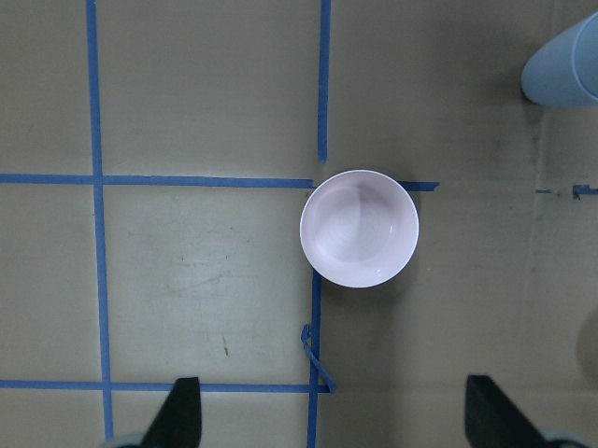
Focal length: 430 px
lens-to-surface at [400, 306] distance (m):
0.493
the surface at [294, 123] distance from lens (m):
0.460
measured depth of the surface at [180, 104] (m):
0.455
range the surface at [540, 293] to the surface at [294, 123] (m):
0.338
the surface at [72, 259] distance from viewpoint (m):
0.479
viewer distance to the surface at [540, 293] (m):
0.493
